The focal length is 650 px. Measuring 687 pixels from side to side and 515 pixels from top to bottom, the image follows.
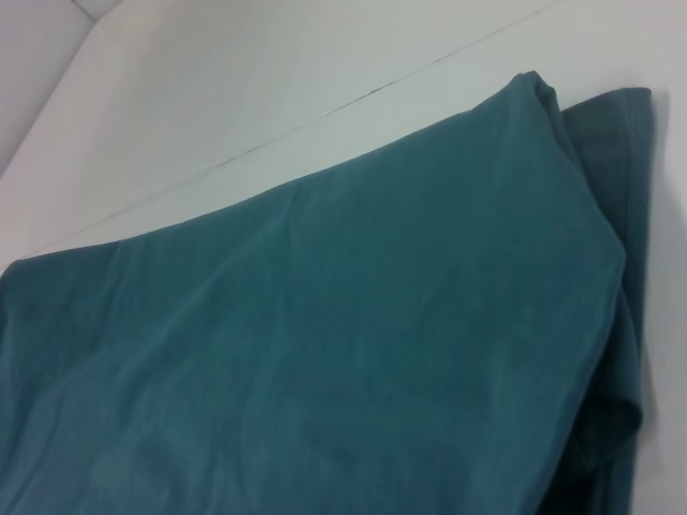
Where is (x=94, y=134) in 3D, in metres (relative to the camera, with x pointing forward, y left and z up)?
(0.824, 0.319, 0.159)

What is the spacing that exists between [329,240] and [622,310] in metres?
0.161

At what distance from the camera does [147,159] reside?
66.5 cm

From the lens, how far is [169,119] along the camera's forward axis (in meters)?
0.693

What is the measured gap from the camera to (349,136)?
0.451m

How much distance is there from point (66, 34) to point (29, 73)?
11.0 cm

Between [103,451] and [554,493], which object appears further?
[103,451]

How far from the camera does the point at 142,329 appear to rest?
1.347 feet

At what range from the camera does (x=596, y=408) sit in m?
0.226

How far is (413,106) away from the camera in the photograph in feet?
1.388

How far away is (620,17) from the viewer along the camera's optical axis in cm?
34.8

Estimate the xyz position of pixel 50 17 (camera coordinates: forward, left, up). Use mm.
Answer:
(1115, 507, 414)

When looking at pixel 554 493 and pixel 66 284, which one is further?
pixel 66 284

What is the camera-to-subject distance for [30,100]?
1.070 m

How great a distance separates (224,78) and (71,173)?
0.256 metres

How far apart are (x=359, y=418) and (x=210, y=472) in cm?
8.2

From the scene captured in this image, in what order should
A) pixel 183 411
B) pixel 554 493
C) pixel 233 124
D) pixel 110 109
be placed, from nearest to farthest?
pixel 554 493, pixel 183 411, pixel 233 124, pixel 110 109

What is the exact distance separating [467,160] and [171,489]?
0.214 metres

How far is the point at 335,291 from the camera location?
319 mm

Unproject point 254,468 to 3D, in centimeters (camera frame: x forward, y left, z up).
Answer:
(28.4, 4.1, -9.0)

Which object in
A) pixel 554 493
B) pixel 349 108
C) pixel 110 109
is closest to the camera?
pixel 554 493

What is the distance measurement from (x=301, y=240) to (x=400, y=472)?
161 millimetres
